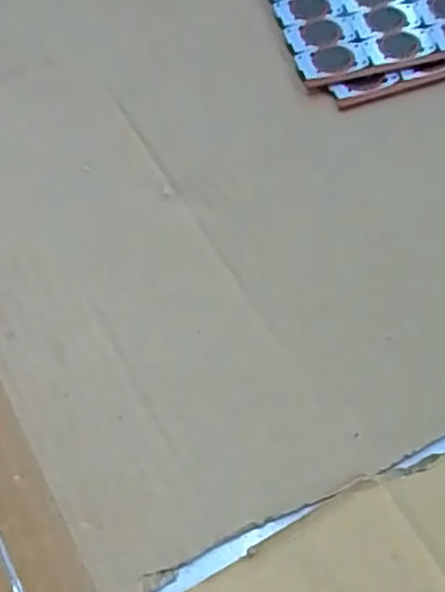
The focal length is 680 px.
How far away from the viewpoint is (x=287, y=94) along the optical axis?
0.30 metres

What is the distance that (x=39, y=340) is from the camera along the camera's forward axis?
0.804 ft

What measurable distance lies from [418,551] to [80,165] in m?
0.20

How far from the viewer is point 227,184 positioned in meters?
0.28

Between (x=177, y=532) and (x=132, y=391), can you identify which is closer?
(x=177, y=532)

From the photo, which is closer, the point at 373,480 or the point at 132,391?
the point at 373,480

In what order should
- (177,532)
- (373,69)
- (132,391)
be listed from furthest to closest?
1. (373,69)
2. (132,391)
3. (177,532)

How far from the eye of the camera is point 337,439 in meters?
0.22

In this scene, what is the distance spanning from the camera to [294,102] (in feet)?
1.00

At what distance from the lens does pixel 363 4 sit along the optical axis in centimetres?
33.1

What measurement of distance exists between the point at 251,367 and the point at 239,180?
0.09 metres

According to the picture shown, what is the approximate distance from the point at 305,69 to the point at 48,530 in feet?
0.72

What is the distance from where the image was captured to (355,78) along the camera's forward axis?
0.30 meters

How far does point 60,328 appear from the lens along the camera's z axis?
0.25m

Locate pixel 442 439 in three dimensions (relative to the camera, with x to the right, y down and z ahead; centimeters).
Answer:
(7.2, 4.7, 21.6)

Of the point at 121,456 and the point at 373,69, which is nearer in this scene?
the point at 121,456

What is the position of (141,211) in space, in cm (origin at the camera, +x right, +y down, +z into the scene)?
(-3.2, -3.3, 27.8)

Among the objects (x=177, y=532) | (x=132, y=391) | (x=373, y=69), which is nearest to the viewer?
(x=177, y=532)

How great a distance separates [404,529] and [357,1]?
246mm

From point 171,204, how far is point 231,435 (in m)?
0.10

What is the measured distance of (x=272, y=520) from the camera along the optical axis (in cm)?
20.6

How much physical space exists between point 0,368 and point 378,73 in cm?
20.1

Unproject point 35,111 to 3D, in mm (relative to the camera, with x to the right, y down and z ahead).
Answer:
(-82, -80, 312)
